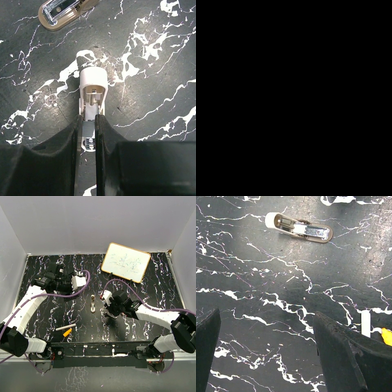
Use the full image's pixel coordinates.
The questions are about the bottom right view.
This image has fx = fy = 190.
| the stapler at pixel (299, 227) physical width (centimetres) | 3 |
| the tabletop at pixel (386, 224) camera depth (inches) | 11 |
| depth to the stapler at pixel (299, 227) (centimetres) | 29 |
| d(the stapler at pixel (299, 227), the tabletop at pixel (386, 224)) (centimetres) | 13 |
